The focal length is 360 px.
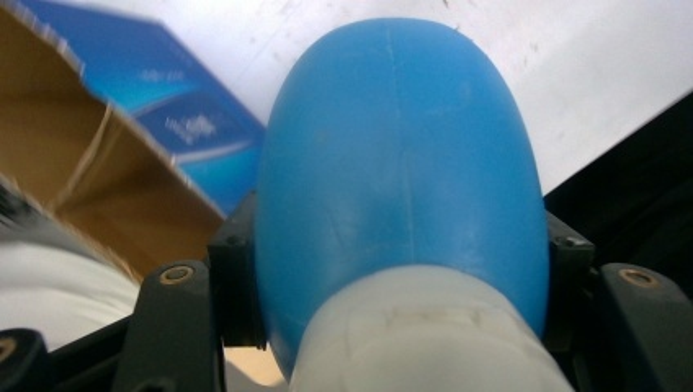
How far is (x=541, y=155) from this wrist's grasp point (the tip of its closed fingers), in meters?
0.297

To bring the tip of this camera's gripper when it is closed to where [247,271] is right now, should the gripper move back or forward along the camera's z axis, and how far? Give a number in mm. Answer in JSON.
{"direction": "back", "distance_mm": 36}

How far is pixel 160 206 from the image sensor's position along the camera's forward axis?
313 millimetres

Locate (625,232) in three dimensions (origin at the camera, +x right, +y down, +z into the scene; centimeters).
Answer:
(31.2, 4.1, 39.4)

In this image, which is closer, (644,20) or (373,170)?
(373,170)

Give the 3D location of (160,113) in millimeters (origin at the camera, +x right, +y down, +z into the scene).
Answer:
(-125, -56, 237)

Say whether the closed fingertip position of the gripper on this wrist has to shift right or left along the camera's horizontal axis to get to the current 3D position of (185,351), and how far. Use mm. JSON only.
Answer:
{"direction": "left", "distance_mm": 34}

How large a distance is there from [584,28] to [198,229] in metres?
0.386

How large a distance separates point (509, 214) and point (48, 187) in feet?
0.993

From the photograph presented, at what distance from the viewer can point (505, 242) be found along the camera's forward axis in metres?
0.067

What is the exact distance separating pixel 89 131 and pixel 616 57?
1.537ft

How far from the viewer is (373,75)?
75 mm

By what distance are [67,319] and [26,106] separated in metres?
0.376

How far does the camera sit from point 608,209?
392 millimetres

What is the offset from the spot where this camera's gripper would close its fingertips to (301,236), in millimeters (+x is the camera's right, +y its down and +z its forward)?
(-18, 0, -44)

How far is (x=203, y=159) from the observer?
23.9 centimetres

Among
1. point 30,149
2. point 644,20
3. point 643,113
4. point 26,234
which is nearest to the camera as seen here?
point 30,149

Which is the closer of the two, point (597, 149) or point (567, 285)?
point (567, 285)

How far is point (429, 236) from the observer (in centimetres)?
6.5

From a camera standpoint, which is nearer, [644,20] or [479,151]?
[479,151]

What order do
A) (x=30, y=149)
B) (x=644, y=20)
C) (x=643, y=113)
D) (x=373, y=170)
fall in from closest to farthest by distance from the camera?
(x=373, y=170) < (x=30, y=149) < (x=644, y=20) < (x=643, y=113)

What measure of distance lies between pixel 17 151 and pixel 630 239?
57.4 cm

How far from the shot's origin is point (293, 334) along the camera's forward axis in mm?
69

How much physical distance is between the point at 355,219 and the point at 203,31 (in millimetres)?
351

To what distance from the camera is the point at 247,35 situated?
339 millimetres

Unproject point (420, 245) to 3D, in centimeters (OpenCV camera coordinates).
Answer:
(1.3, 0.9, 6.4)

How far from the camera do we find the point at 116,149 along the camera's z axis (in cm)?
25.6
